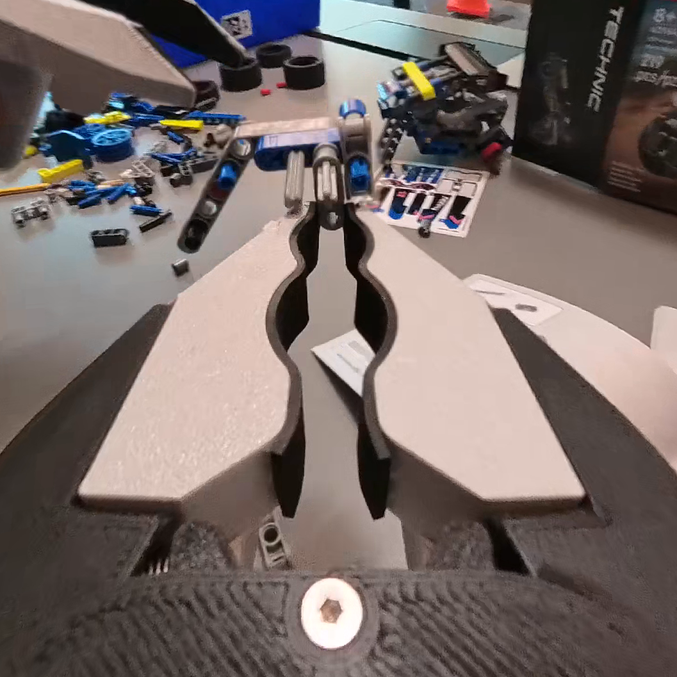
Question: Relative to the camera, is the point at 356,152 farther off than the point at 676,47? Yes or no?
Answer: No.

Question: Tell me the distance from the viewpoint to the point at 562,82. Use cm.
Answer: Approx. 30.5cm.

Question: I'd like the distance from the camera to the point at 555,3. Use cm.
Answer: Approx. 28.1cm.

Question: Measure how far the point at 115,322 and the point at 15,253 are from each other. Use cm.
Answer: Approx. 11.0cm.

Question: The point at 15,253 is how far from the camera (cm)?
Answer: Approx. 32.2cm.

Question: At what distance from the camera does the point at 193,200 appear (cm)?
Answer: Approx. 35.7cm.

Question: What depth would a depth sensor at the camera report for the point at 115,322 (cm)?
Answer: Approx. 27.3cm.

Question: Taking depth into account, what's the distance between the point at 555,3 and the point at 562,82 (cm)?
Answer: Approx. 4.7cm.

